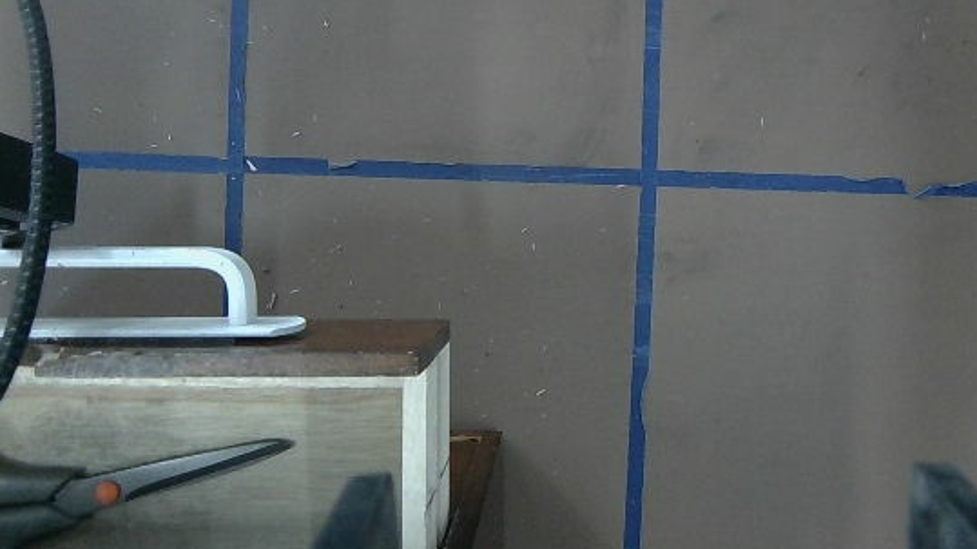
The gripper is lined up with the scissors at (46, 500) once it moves 0.221 meters to the left and 0.081 meters down.
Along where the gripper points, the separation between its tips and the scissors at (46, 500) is 0.153 meters.
